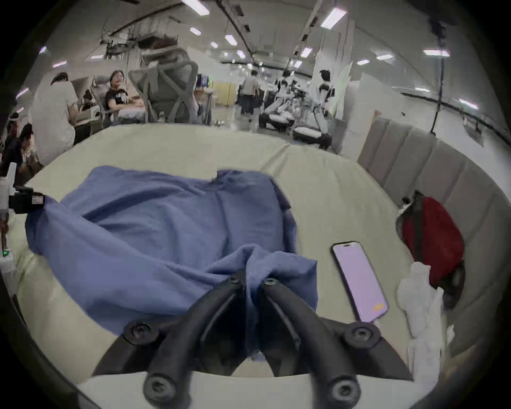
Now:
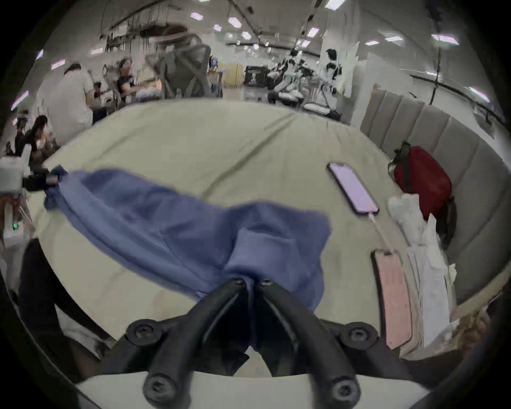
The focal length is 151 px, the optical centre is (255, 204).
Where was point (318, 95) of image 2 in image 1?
[309, 118]
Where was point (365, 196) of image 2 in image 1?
[373, 294]
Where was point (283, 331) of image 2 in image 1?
on the gripper
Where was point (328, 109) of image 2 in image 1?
[319, 132]
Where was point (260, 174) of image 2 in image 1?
hidden
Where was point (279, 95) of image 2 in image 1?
[270, 117]
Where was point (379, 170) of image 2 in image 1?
[387, 229]
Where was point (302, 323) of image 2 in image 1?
on the gripper
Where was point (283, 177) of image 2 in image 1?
hidden
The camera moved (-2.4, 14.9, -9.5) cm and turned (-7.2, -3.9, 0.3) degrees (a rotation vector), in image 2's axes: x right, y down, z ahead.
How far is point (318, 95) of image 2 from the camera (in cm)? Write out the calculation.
In image 1: (309, 118)
Lens distortion: too large to triangulate
Estimated depth ≈ 262.4 cm
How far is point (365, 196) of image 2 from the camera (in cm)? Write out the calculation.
In image 1: (373, 294)
Lens distortion: too large to triangulate
Estimated depth ≈ 27.7 cm
